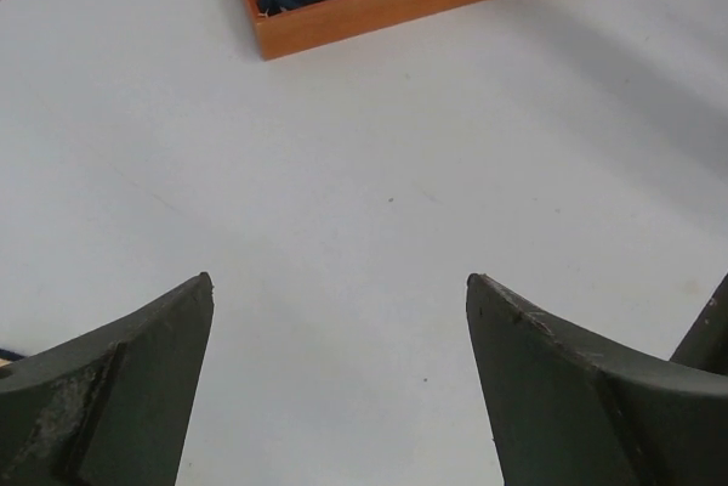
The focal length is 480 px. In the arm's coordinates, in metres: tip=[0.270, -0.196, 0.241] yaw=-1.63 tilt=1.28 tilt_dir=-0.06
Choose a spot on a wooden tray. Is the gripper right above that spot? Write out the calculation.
Wooden tray: pixel (346, 15)
Where the gripper would land: (344, 369)
Offset right in the picture ≈ 0.005 m
Offset up in the picture ≈ 0.319 m
Picture right, in the arm's axes = (cos(yaw), sin(yaw)) = (cos(-1.63), sin(-1.63)) = (-0.059, -0.998)
Picture up, in the arm's axes = (-sin(yaw), cos(yaw)) = (0.998, -0.059)
Move = offset right * picture right + offset up * picture up = 0.005 * (-0.059, -0.998) + 0.319 * (0.998, -0.059) = (0.318, -0.024) m
Goal = tip + move = (0.270, -0.196) + (0.318, -0.024) = (0.588, -0.220) m
Distance to move = sqrt(0.318^2 + (-0.024)^2) = 0.319 m
Lined up (within 0.02 m)? 0.319 >= 0.02, so no
